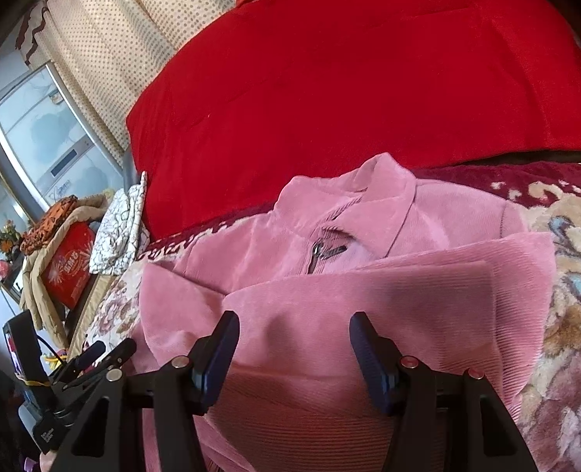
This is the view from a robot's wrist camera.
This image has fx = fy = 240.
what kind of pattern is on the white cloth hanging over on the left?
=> small dark specks or print
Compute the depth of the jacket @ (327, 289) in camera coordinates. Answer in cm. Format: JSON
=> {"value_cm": 15.6}
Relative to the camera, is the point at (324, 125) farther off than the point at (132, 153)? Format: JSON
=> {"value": false}
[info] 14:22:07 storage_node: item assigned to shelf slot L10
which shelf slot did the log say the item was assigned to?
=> the item was assigned to shelf slot L10.
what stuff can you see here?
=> pink garment, red backrest, patterned fabric, white speckled cloth, tan cloth, black gripper
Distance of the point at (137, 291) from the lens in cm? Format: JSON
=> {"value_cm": 44.4}
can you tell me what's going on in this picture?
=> a black gripper is reaching toward a pink garment lying on a patterned fabric surface, with a big red backrest behind it and some cloths and other items off to the left.
